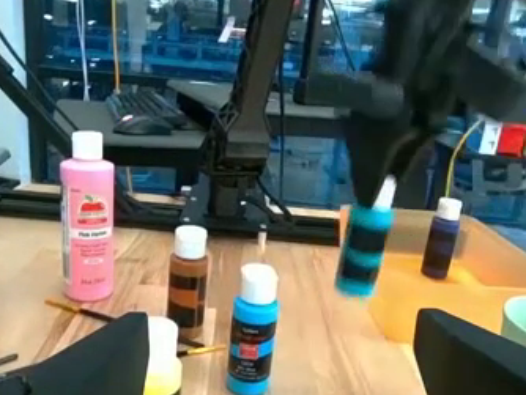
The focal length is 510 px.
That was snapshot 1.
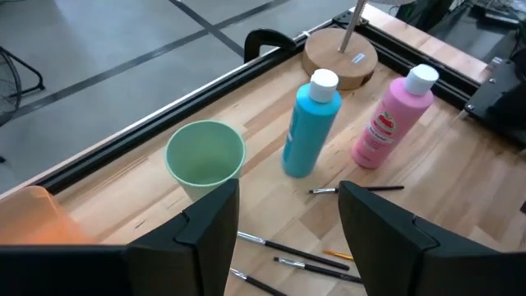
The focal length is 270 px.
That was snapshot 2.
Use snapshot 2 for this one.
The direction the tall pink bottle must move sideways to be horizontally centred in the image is left.
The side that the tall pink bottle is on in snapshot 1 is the left.
